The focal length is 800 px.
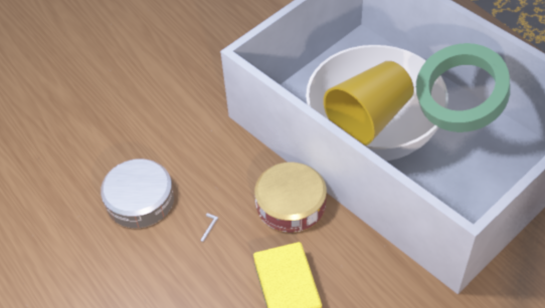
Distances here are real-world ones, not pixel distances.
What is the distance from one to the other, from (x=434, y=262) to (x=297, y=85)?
0.332 meters

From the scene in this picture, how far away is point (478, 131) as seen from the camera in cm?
103.1

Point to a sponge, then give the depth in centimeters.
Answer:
[288, 285], 87.7 centimeters

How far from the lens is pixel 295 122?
940mm

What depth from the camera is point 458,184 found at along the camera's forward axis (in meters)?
0.981

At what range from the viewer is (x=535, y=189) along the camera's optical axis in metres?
0.868

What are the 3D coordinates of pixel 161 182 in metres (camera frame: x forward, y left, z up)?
(0.961, 0.134, -0.034)

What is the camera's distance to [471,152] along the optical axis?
1010mm

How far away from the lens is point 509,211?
0.839 meters

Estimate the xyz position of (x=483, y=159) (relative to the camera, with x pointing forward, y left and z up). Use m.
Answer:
(1.003, -0.263, -0.006)

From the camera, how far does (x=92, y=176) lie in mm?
1015

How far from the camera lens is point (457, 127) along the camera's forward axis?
36.54 inches

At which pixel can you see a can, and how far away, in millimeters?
(138, 193), 952 millimeters

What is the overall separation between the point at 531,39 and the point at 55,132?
5.927ft
